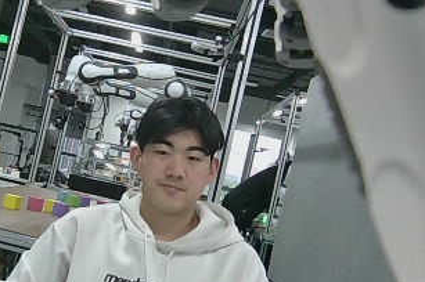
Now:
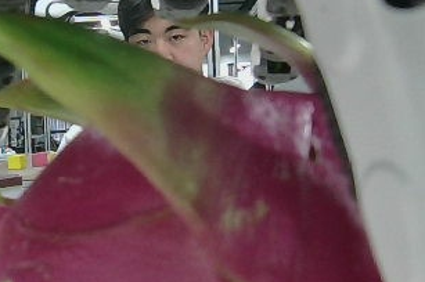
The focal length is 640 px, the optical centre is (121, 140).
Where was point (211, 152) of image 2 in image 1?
out of view
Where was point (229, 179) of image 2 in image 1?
out of view
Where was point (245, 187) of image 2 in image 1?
out of view
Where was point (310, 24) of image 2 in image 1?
on the gripper
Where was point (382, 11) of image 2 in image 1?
moved
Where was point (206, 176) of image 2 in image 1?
out of view
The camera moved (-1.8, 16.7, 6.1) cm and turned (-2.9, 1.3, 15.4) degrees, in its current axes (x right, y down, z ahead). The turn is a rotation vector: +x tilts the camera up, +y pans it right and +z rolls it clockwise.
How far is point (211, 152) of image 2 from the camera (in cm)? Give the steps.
Match in image 1: out of view, so can't triangulate
Estimated depth ≈ 10.5 cm
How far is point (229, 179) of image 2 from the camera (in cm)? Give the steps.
Match in image 1: out of view, so can't triangulate
Estimated depth ≈ 10.4 cm
